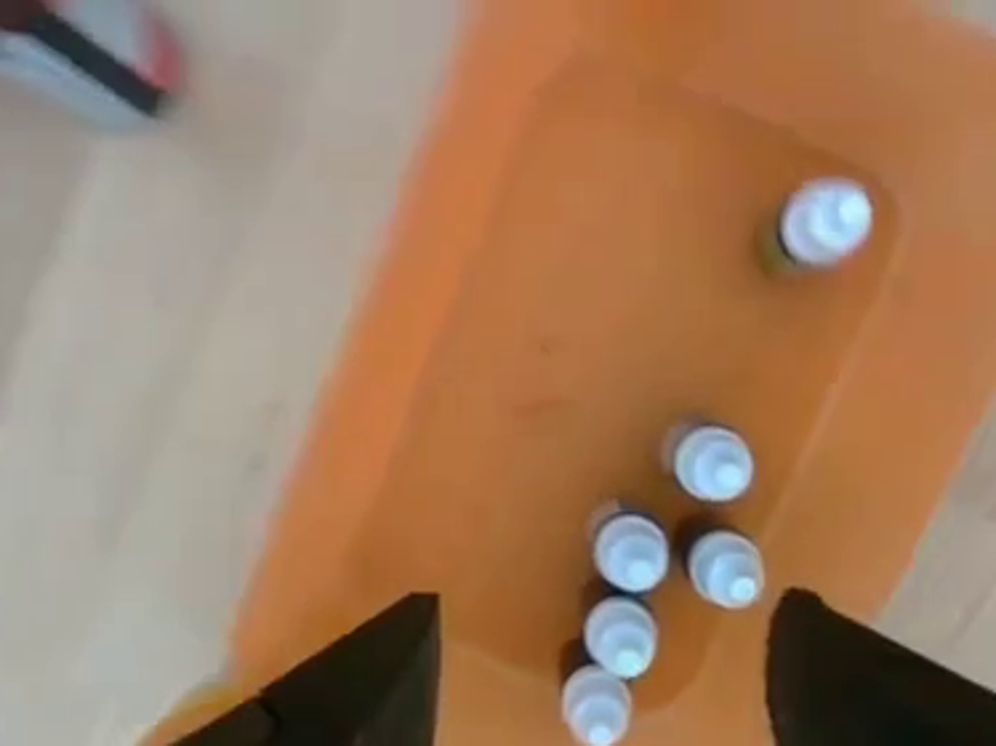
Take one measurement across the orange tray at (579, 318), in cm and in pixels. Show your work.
Actual span ≈ 16.8 cm
Opposite edges: (390, 253), (932, 510)
Span in the image = sqrt((932 - 390)^2 + (510 - 253)^2) = 600 px
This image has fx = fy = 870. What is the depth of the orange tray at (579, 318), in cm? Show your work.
Depth = focal length * actual span / span in the image = 870 * 16.8 / 600 = 24.4 cm
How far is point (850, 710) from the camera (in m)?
0.082
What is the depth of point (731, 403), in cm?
24.0
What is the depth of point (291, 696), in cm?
7.5
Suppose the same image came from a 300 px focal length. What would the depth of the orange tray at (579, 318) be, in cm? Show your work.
Depth = focal length * actual span / span in the image = 300 * 16.8 / 600 = 8.4 cm
